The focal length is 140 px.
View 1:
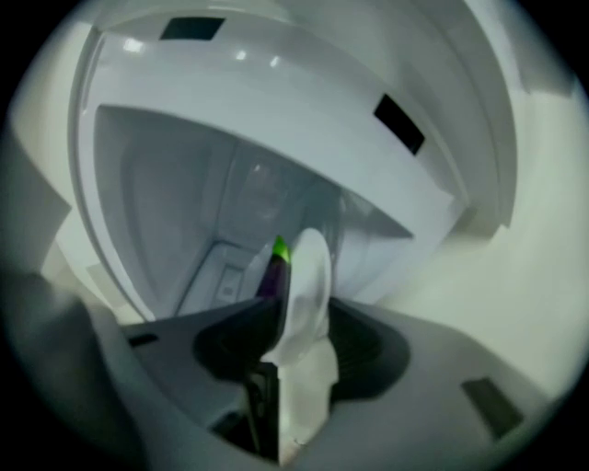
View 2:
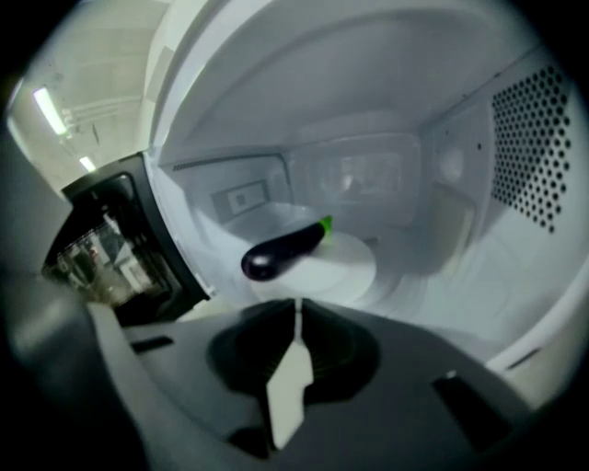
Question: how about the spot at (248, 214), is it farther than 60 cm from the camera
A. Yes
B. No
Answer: B

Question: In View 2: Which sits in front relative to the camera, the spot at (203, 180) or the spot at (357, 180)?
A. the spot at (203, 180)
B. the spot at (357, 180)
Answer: A

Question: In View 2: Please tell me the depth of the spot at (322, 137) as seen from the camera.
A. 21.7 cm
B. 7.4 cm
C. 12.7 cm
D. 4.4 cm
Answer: A

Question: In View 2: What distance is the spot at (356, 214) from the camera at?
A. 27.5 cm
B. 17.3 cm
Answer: A

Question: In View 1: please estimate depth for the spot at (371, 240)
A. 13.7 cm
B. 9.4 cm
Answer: B

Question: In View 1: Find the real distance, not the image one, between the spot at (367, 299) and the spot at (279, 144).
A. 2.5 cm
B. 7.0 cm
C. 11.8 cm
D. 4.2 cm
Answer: C

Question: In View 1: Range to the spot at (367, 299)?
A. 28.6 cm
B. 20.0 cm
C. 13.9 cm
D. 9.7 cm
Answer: D

